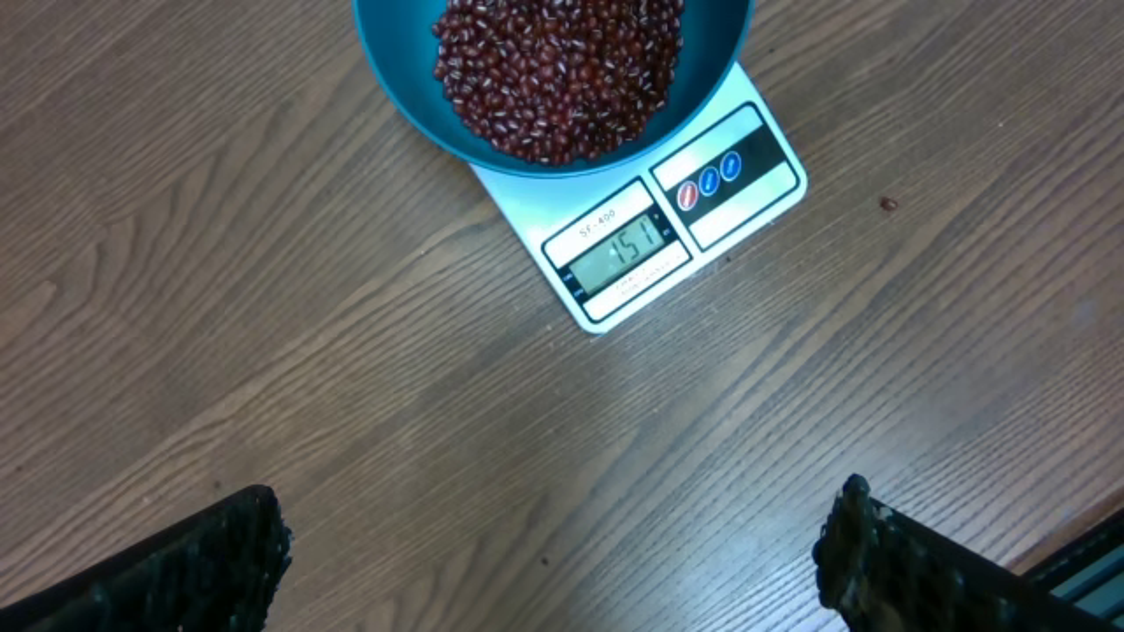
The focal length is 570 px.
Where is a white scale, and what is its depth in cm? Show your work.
Position in the image: (622, 229)
Endpoints: (530, 255), (763, 101)
Size in the image = √((763 - 530)² + (255 - 101)²) = 279 px
Actual size ≈ 15.5 cm
Distance from the camera = focal length × actual size / size in the image = 570 × 15.5 / 279 = 31.7 cm
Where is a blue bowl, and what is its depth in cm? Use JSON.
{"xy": [396, 27], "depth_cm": 26.6}
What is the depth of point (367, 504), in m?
0.351
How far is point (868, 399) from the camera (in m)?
0.338
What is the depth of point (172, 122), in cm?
34.6
